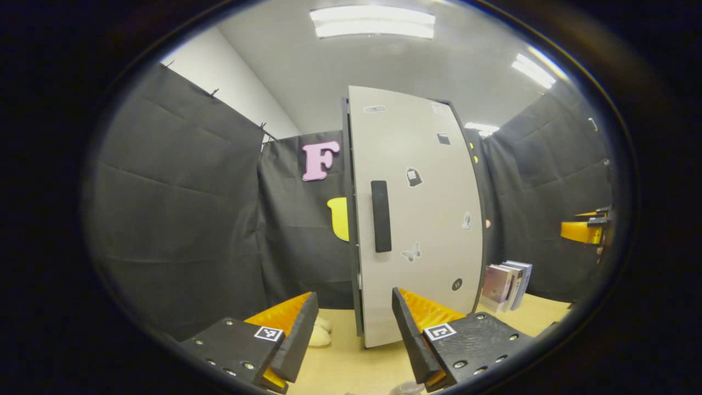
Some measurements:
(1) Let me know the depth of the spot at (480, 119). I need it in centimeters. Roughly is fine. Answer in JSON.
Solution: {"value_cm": 216}
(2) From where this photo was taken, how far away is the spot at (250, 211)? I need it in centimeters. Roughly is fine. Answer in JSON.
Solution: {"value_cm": 106}
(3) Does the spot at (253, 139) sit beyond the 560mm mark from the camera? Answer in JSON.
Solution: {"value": true}
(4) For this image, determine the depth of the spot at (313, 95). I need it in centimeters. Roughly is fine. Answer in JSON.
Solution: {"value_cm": 222}
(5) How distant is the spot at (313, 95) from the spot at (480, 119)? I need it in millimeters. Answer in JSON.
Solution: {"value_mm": 2892}
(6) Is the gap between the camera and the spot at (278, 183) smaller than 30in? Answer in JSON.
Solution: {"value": false}
